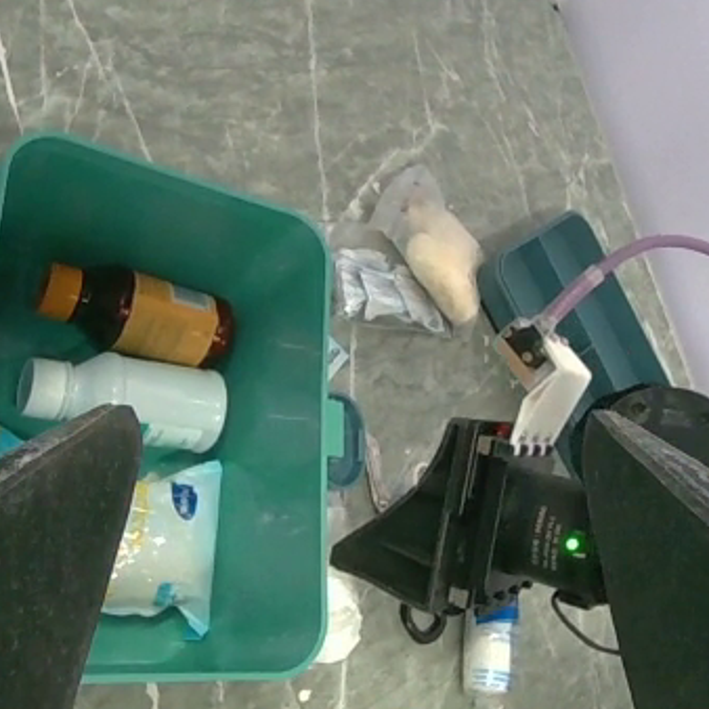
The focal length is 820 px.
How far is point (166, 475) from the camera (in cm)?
44.1
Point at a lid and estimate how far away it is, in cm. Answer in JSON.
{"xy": [361, 426], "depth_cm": 41.4}
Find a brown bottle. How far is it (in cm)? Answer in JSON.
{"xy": [143, 315], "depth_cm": 42.8}
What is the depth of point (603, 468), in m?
0.136
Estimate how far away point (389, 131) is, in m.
0.663
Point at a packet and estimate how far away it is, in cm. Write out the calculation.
Location: (158, 542)
Opposite edges: (156, 616), (170, 474)
Size in pixels = √((170 − 156)² + (616 − 474)²) = 143 px
Real size ≈ 6.9 cm
Distance = focal length × real size ÷ size in pixels = 820 × 6.9 ÷ 143 = 39.6 cm
